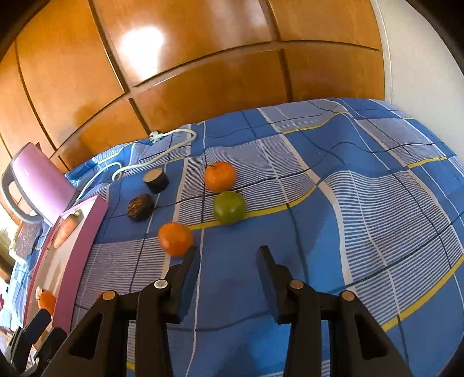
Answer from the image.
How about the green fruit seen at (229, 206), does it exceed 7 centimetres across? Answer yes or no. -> No.
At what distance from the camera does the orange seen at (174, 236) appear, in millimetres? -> Around 161 millimetres.
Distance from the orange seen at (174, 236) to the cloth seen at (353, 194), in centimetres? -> Around 17.5 centimetres.
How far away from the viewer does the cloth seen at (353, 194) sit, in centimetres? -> Around 13.9 centimetres.
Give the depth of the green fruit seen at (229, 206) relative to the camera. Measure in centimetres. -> Around 17.1 centimetres.
